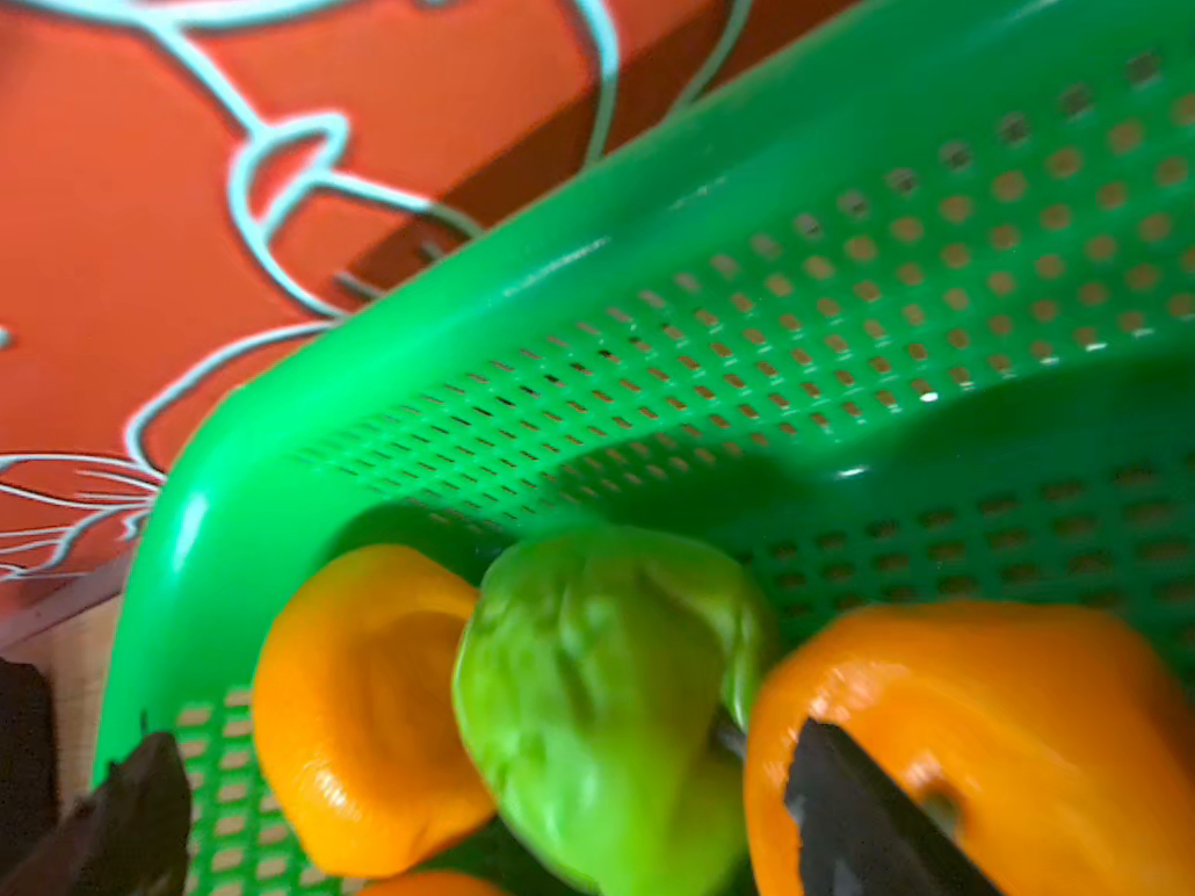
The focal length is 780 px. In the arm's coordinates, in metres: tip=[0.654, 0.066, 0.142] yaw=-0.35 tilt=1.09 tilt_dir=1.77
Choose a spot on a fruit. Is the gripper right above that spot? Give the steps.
Fruit: pixel (369, 771)
Where the gripper would land: (759, 753)
Offset right in the picture ~ -0.091 m
Offset up in the picture ~ -0.008 m
Picture right, in the arm's axes = (cos(yaw), sin(yaw)) = (cos(-0.35), sin(-0.35)) = (0.939, -0.343)
Picture up, in the arm's axes = (-sin(yaw), cos(yaw)) = (0.343, 0.939)
Move = offset right * picture right + offset up * picture up = -0.091 * (0.939, -0.343) + (-0.008) * (0.343, 0.939) = (-0.088, 0.024) m
Target = tip + move = (0.654, 0.066) + (-0.088, 0.024) = (0.566, 0.090) m
Distance to move = sqrt((-0.088)**2 + 0.024**2) = 0.091 m
Lined up (within 0.02 m)? 0.091 >= 0.02, so no
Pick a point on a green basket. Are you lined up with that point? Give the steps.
Green basket: pixel (987, 317)
Where the gripper would land: (759, 753)
Offset right in the picture ~ 0.045 m
Offset up in the picture ~ 0.071 m
Picture right, in the arm's axes = (cos(yaw), sin(yaw)) = (cos(-0.35), sin(-0.35)) = (0.939, -0.343)
Picture up, in the arm's axes = (-sin(yaw), cos(yaw)) = (0.343, 0.939)
Move = offset right * picture right + offset up * picture up = 0.045 * (0.939, -0.343) + 0.071 * (0.343, 0.939) = (0.067, 0.051) m
Target = tip + move = (0.654, 0.066) + (0.067, 0.051) = (0.721, 0.117) m
Distance to move = sqrt(0.067**2 + 0.051**2) = 0.084 m
Lined up (within 0.02 m)? 0.084 >= 0.02, so no
